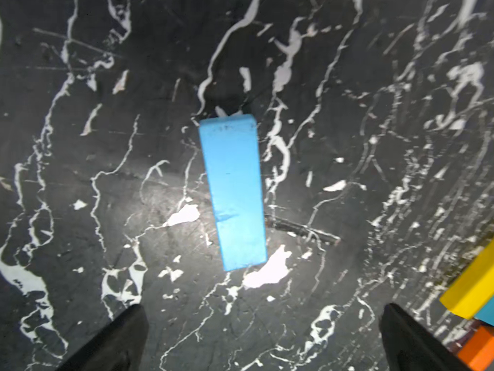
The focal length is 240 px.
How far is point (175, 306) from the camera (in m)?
0.177
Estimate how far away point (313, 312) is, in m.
0.209
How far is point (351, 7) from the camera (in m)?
0.128
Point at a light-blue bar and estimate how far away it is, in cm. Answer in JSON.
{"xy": [232, 191], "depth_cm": 13.6}
